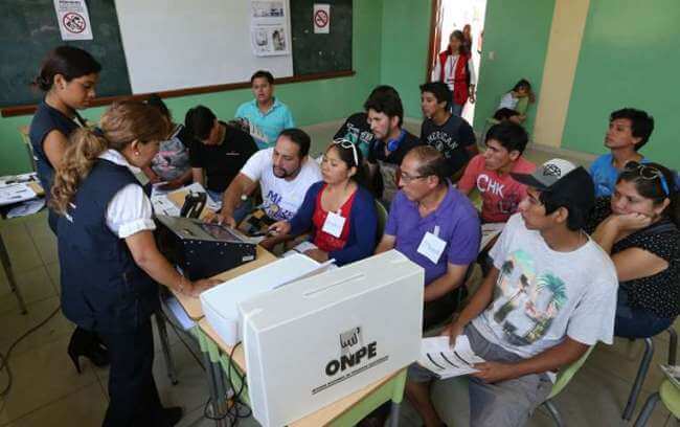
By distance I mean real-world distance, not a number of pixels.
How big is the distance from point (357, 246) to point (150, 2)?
4.13 metres

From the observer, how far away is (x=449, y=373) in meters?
1.44

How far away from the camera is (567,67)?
4.98 meters

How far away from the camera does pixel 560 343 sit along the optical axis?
4.55 ft

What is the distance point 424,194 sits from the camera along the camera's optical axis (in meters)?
1.73

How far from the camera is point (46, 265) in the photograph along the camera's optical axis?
2.98 metres

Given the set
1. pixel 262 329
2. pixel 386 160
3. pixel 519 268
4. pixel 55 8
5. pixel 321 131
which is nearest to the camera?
pixel 262 329

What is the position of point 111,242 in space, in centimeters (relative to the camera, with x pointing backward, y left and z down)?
(-126, 69, 9)

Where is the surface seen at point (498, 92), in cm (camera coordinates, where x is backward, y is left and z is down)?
(-573, -217, -166)

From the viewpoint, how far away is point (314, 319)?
0.86 meters

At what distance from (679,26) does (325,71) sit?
425 centimetres

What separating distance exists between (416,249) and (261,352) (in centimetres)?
111

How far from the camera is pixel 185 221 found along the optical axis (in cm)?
169

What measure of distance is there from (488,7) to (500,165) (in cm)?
419

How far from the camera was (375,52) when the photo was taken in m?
7.03

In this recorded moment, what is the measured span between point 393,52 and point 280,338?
6.86 metres

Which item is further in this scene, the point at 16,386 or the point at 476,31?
the point at 476,31

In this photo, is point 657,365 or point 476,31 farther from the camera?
point 476,31

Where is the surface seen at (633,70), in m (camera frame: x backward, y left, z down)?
(-4.52, -3.18, -1.55)

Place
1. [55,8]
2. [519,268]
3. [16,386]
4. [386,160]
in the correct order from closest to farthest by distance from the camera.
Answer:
[519,268]
[16,386]
[386,160]
[55,8]

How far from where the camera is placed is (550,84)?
518 centimetres

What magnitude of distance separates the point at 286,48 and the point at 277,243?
4.35 m

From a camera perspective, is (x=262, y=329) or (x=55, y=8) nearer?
(x=262, y=329)
